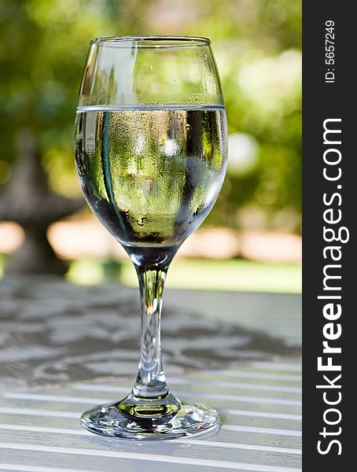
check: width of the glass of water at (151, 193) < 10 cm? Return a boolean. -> true
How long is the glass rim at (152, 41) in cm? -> approx. 5.7 cm
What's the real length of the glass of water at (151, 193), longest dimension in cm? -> approx. 18.9 cm
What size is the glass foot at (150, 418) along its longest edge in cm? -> approx. 6.6 cm
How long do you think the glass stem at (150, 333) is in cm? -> approx. 6.4 cm
